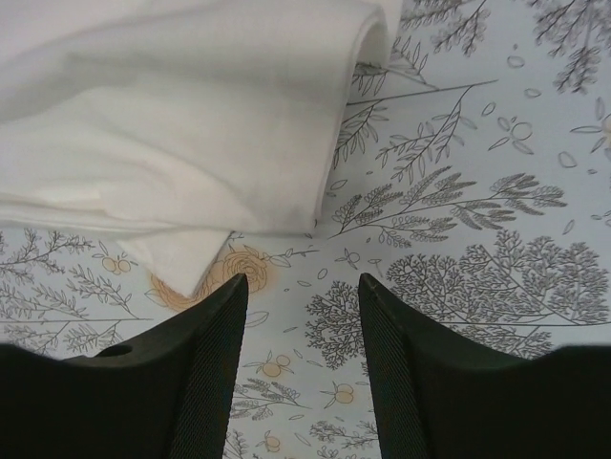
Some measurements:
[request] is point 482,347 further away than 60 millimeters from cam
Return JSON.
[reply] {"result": true}
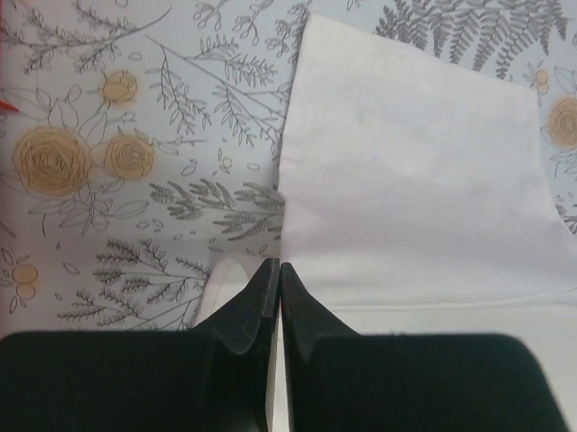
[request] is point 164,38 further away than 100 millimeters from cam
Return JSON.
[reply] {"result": true}
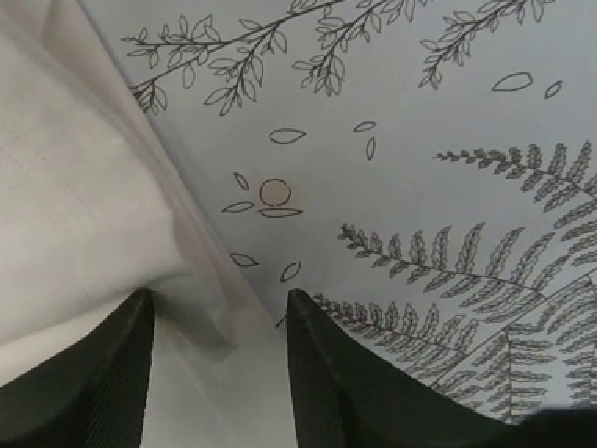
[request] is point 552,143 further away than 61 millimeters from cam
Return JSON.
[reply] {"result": true}
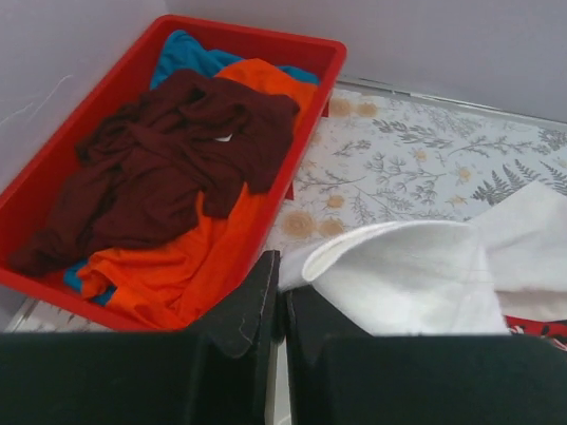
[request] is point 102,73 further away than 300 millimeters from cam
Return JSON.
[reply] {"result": true}
